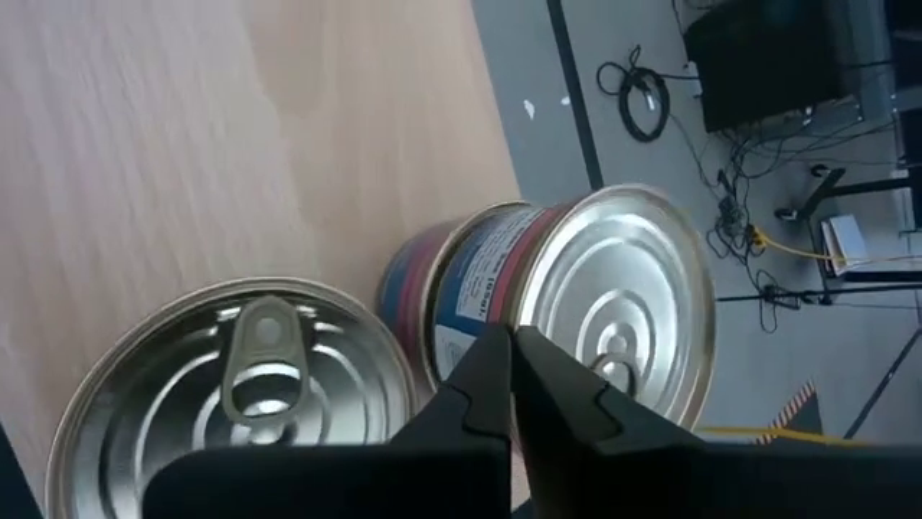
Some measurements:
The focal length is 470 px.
<question>vertical offset of the tin at <264, 365> from the tool axis in the gripper frame?</question>
<answer>Down 0.010 m</answer>
<question>Which direction, left or right, aligns the end effector with the tin at <264, 365>?</question>
<answer>Left</answer>
